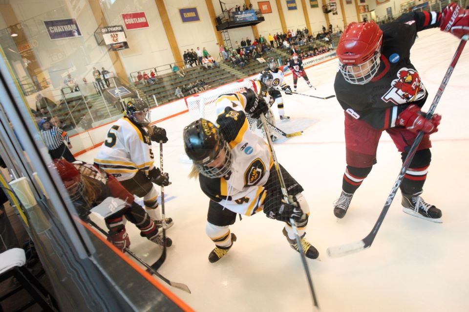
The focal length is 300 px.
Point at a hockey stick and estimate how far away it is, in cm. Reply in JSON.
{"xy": [288, 200], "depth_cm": 197.5}
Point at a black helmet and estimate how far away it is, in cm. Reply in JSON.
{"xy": [206, 147], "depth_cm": 154.6}
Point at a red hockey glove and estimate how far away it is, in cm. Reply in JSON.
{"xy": [418, 120], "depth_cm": 191.6}
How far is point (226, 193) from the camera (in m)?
1.92
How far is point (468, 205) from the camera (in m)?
2.31
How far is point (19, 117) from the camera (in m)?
1.12
